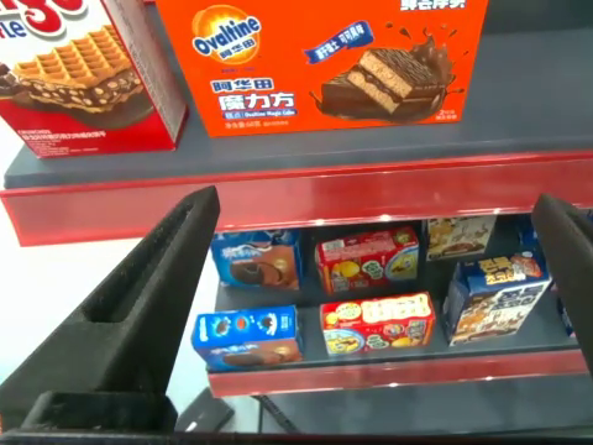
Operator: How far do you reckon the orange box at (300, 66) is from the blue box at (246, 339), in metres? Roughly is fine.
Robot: 0.40
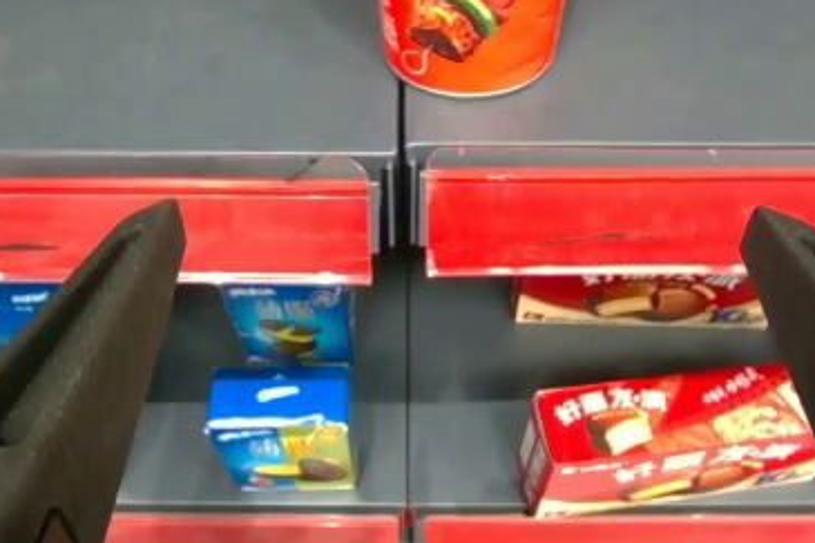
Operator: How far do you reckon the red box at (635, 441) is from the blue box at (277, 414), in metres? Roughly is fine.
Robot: 0.23
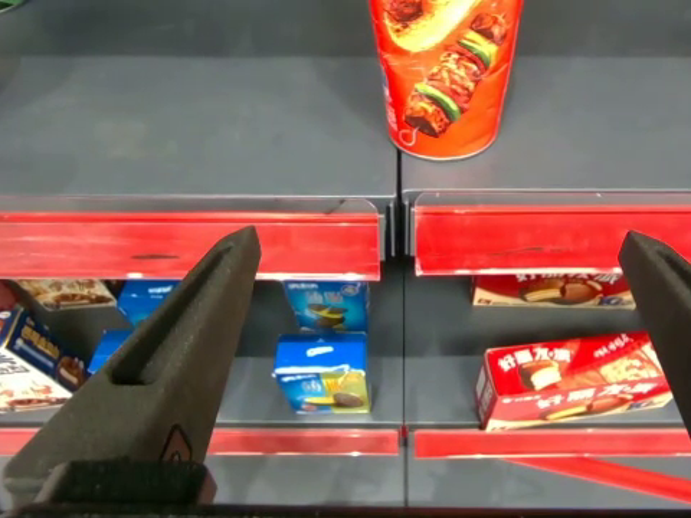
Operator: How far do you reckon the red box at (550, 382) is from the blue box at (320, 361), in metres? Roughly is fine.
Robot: 0.23
